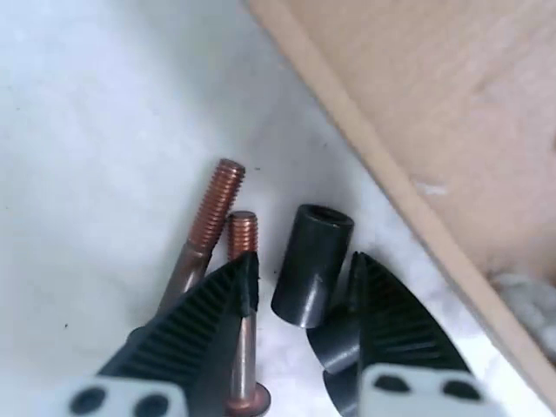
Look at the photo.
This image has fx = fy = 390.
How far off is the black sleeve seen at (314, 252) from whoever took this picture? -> 11.6 cm
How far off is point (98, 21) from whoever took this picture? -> 10.9 cm
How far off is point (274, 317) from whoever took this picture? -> 13.4 cm
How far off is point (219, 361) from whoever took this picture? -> 9.9 cm
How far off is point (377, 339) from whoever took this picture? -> 8.8 cm
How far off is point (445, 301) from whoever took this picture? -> 13.1 cm
